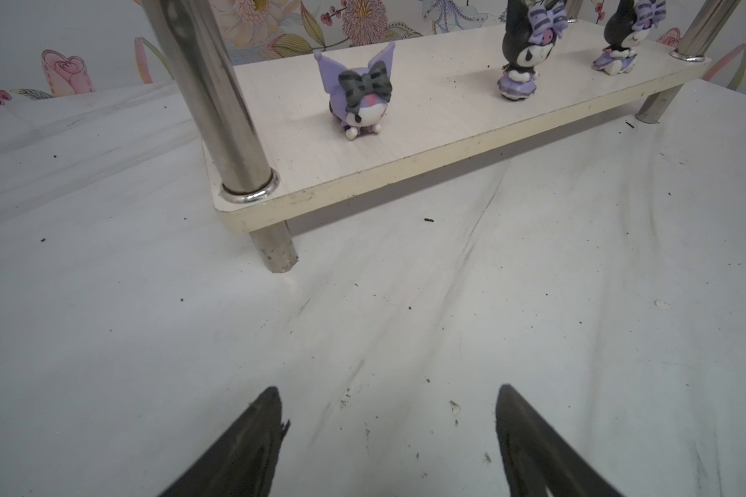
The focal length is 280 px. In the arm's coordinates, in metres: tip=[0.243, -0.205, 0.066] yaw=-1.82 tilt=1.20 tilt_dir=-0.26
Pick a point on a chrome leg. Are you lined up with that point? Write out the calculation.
Chrome leg: at (273, 242)
Spot straight below the gripper: (384, 441)
Gap right in the image ≈ -0.071 m
Gap up in the image ≈ 0.096 m
Image right, in the arm's axes = (cos(yaw), sin(yaw)) = (cos(-1.82), sin(-1.82)) = (-0.247, -0.969)
Image up, in the arm's axes = (-sin(yaw), cos(yaw)) = (0.969, -0.247)
Move = gap right × image right + gap up × image up = -0.071 × (-0.247, -0.969) + 0.096 × (0.969, -0.247) = (0.111, 0.045) m
New position = tip + move = (0.243, -0.205) + (0.111, 0.045) = (0.354, -0.160) m
Distance to move = √(0.111² + 0.045²) = 0.120 m
Lined up (within 0.02 m)? 0.120 ≥ 0.02, so no
